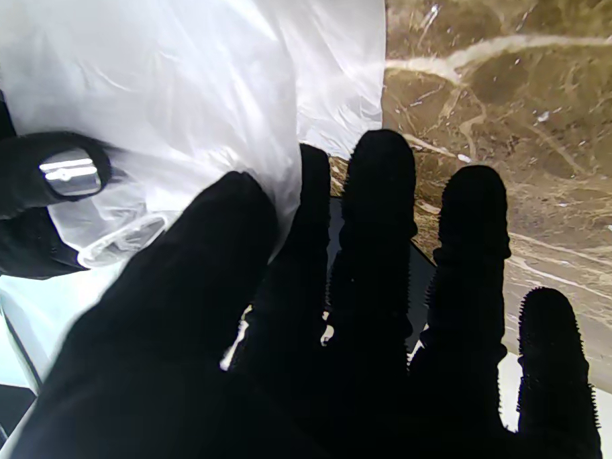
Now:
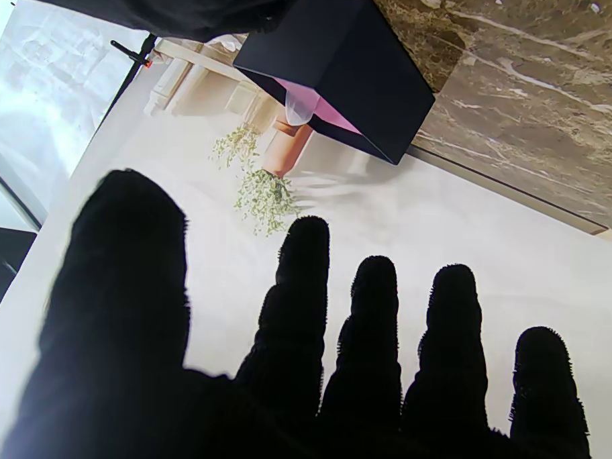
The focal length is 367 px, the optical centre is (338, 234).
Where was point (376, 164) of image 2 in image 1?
hidden
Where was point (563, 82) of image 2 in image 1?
[587, 282]
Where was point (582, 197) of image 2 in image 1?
out of view
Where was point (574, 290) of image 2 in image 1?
out of view
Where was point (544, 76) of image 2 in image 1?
[564, 275]
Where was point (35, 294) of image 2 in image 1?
out of view
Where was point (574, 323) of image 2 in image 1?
out of view
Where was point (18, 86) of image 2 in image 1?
hidden
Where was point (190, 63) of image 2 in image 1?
hidden
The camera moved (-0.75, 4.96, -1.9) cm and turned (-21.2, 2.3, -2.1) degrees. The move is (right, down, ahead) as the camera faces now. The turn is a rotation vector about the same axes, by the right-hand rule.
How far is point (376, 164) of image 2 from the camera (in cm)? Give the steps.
Match in image 1: hidden, so can't triangulate
Depth by eye ≈ 67.7 cm
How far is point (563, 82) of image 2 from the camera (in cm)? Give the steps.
Match in image 1: (587, 282)
Lens distortion: small
Corrected for the turn = (587, 282) rotated by (21.2, -2.3, 2.1) degrees = (570, 154)
Parallax in y = 154 - 82 = 72 px
Pixels from centre = 154 - 234 = -80 px
Depth = (focal length × move down - pixels from centre × move ahead) / parallax = (367 × 4.96 - (-80) × (-1.9)) / 72 = (1820.32 - 152) / 72 = 1668.32 / 72 = 23.2 cm
